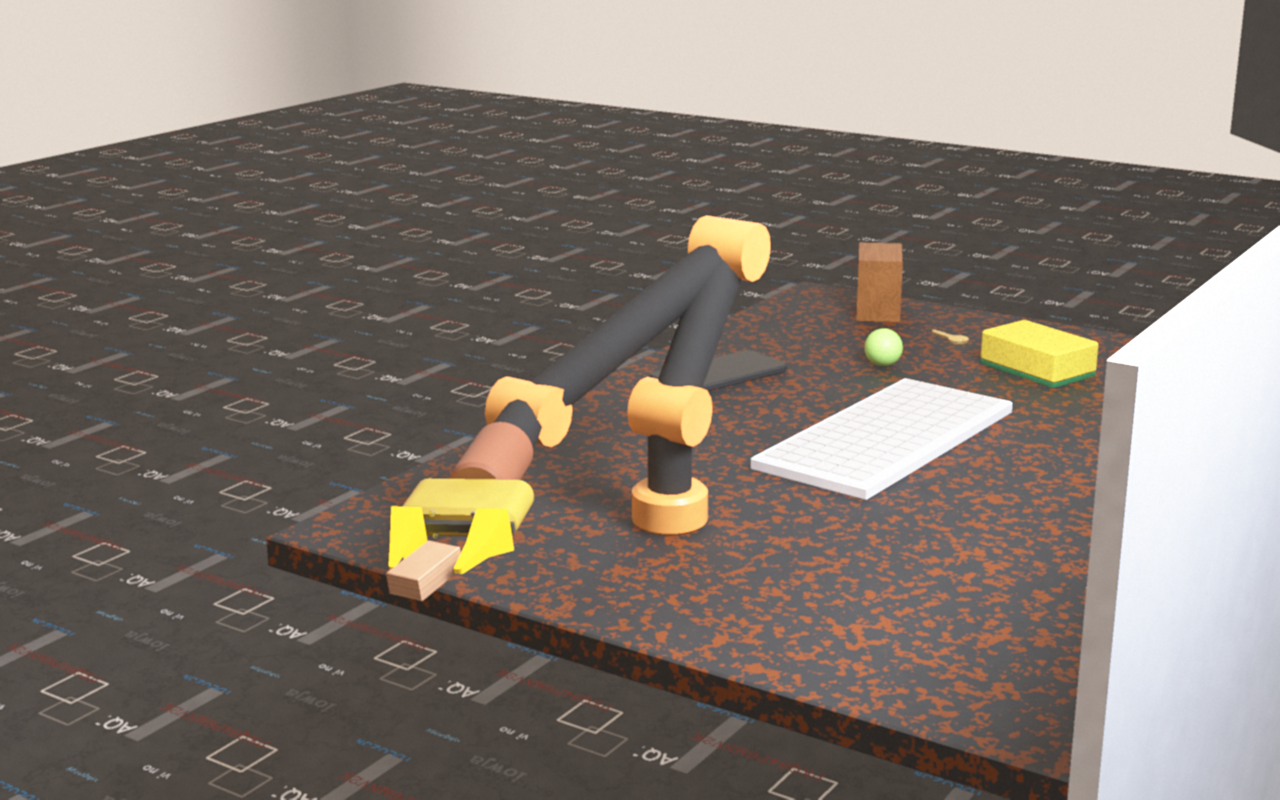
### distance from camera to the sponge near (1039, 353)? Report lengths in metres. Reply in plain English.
From the viewpoint of this photo, the sponge near (1039, 353) is 1.94 m away.

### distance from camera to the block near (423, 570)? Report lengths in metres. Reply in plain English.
From the viewpoint of this photo, the block near (423, 570) is 1.28 m away.

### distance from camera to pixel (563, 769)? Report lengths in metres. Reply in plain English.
From the viewpoint of this photo, pixel (563, 769) is 2.45 m away.

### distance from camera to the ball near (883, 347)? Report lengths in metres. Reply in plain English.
From the viewpoint of this photo, the ball near (883, 347) is 1.99 m away.

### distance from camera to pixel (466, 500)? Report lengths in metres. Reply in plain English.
From the viewpoint of this photo, pixel (466, 500) is 1.36 m away.

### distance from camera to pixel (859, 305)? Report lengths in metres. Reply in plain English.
From the viewpoint of this photo, pixel (859, 305) is 2.17 m away.

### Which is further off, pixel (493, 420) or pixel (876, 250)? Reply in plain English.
Of pixel (493, 420) and pixel (876, 250), the more remote from the camera is pixel (876, 250).

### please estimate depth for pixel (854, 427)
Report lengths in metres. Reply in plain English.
Pixel (854, 427) appears at a camera distance of 1.77 m.

